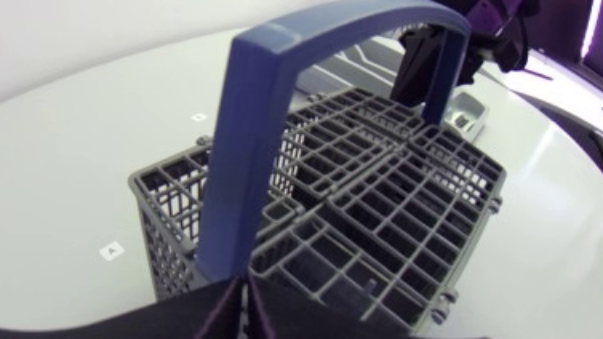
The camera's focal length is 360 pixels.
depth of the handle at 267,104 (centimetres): 9.4
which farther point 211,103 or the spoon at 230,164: No spoon visible.
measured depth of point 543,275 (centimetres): 33.9
